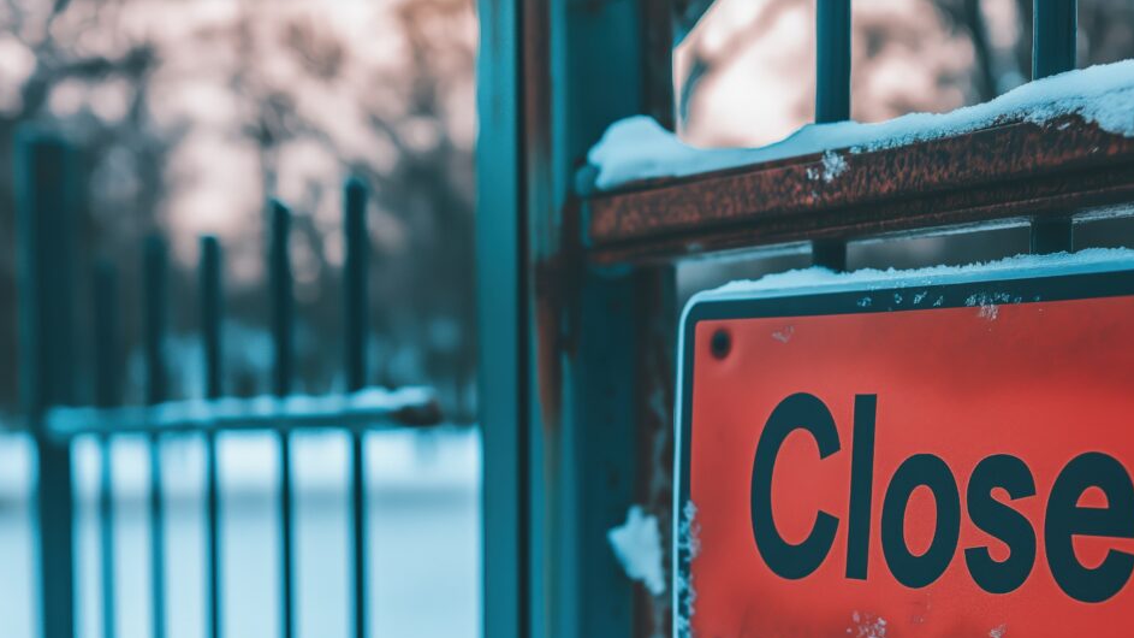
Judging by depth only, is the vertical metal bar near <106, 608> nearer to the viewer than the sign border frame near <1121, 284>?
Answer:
no
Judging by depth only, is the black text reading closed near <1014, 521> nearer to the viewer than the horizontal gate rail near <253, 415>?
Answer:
yes
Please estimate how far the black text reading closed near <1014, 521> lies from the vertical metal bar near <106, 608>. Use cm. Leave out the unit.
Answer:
146.1
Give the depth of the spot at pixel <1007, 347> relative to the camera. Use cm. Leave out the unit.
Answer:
112.4
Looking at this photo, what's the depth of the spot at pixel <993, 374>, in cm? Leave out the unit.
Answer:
113.0
